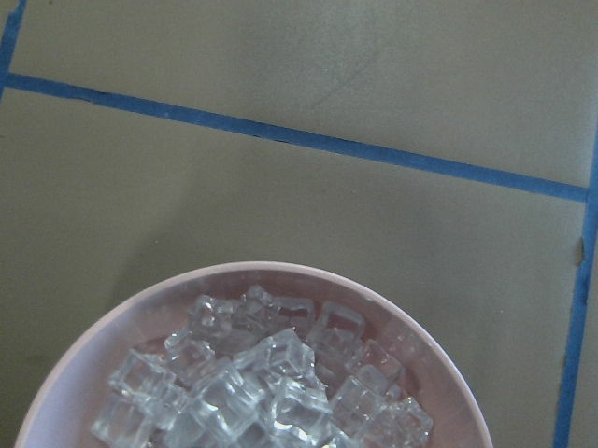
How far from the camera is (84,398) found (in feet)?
0.684

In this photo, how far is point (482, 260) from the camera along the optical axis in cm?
28.5

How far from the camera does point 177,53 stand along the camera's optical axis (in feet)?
0.953

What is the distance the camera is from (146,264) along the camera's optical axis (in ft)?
0.914

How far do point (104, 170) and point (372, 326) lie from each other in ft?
0.645

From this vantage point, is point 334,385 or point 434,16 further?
point 434,16

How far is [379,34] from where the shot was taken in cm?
29.5

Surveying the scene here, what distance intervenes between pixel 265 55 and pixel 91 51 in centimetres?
11.7

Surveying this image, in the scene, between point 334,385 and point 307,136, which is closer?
point 334,385

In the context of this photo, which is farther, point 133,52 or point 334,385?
point 133,52

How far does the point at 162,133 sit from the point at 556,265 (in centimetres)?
27.5

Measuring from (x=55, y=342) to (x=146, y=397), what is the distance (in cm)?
9.3

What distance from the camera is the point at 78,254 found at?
27.8 cm

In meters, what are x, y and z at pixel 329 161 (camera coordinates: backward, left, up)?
(-0.287, -0.019, 0.041)

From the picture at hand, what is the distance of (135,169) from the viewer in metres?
0.283

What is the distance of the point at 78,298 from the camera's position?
0.276 metres

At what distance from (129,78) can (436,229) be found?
227 millimetres

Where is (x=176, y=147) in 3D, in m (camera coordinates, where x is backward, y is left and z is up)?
(-0.285, 0.082, 0.049)

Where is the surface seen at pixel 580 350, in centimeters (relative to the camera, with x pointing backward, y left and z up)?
(-28.2, -18.4, -8.4)

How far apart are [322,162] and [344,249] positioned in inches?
2.33

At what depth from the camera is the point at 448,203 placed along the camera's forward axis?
287mm
